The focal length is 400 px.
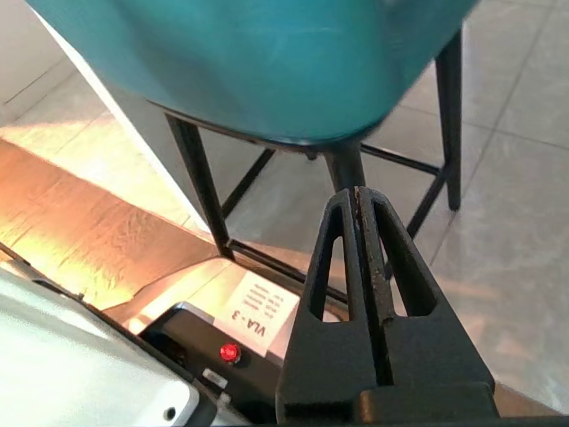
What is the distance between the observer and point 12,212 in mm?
1275

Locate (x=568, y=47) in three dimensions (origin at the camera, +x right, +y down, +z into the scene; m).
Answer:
(0.855, -0.501, 1.105)

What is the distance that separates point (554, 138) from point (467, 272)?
1.490 ft

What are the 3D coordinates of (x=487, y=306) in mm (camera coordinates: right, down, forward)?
(406, 187, 754)

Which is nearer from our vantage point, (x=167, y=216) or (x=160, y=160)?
(x=160, y=160)

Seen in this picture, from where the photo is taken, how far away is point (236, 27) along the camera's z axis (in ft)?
0.84

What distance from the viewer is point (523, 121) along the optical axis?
0.99m

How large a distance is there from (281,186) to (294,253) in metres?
0.21

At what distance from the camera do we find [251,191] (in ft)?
3.57

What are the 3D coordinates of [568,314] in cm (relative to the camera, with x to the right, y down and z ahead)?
(54.3, 19.4, 70.3)

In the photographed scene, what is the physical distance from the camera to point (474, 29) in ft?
4.11

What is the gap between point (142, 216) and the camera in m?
1.13

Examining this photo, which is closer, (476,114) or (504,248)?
(504,248)

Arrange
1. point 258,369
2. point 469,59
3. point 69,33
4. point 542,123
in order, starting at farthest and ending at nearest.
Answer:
point 469,59 > point 542,123 > point 258,369 > point 69,33

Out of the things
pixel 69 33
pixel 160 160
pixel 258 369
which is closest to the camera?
pixel 69 33

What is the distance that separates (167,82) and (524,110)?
1009 mm

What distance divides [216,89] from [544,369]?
727 millimetres

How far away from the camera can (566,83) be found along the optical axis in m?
1.03

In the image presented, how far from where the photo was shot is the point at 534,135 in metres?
0.96

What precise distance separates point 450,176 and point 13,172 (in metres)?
1.37

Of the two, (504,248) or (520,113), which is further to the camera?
(520,113)

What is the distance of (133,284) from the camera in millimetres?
1009

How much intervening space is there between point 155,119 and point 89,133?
0.78 meters
